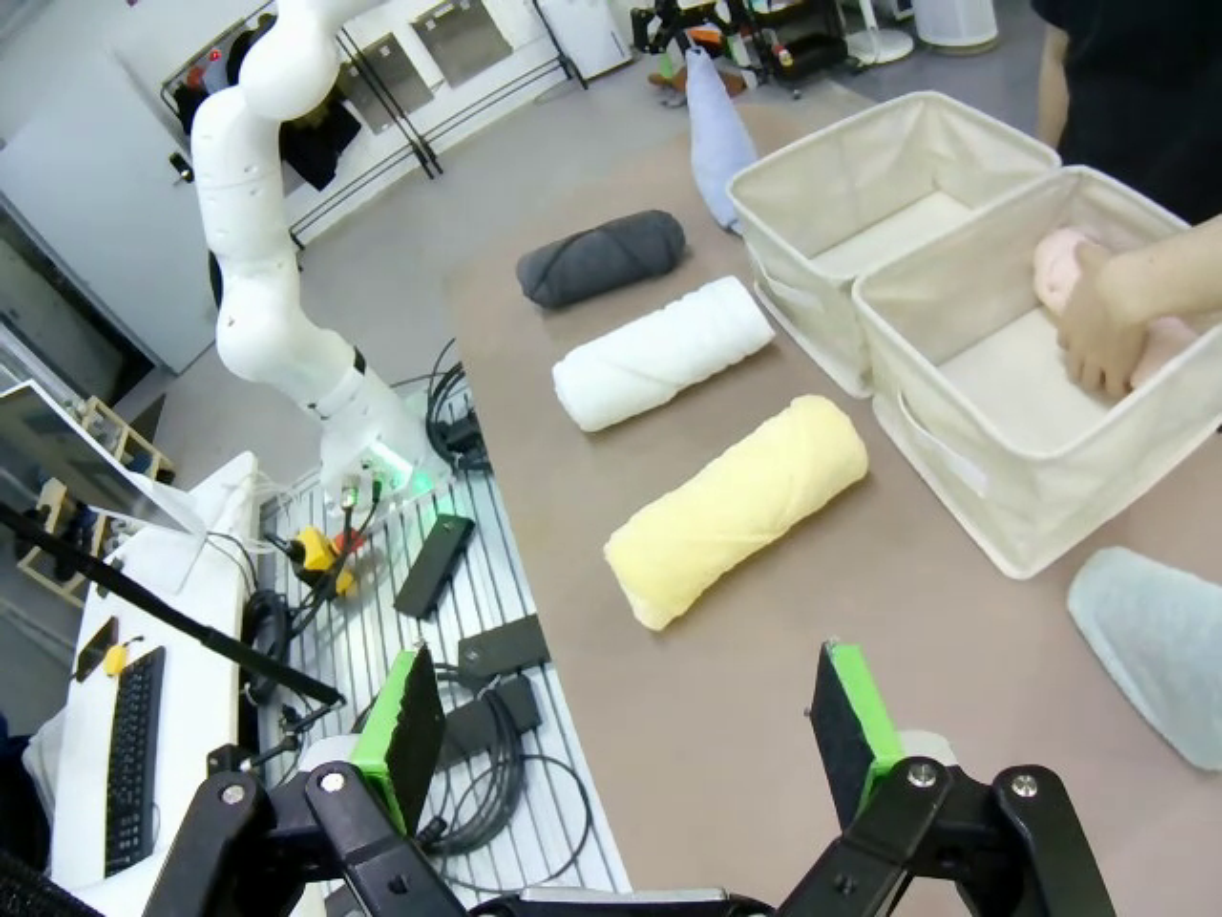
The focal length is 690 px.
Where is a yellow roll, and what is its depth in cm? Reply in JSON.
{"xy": [783, 472], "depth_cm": 51.4}
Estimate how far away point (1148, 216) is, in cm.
42.5
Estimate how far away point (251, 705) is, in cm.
88.4
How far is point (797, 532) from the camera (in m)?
0.557
